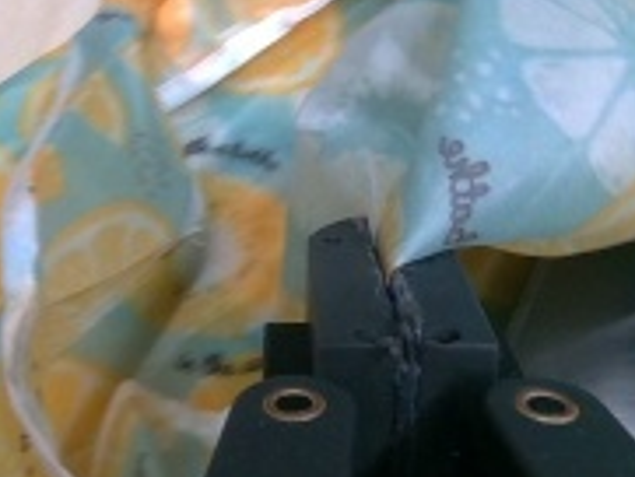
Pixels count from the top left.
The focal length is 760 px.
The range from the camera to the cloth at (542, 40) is 10.3 cm.
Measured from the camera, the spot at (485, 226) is 9.8 cm away.
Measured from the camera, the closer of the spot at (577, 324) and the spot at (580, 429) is the spot at (580, 429).
